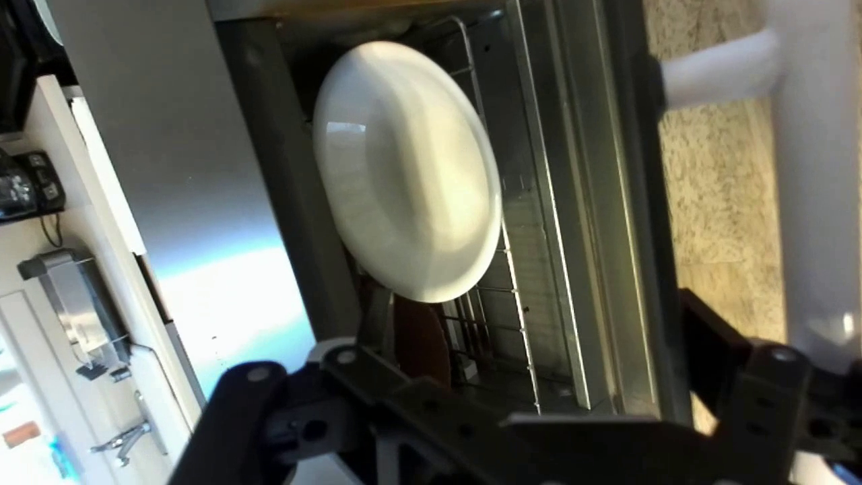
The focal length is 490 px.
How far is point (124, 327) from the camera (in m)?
1.29
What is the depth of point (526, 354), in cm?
34.0
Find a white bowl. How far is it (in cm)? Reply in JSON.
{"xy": [407, 172], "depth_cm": 29.6}
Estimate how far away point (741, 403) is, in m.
0.09
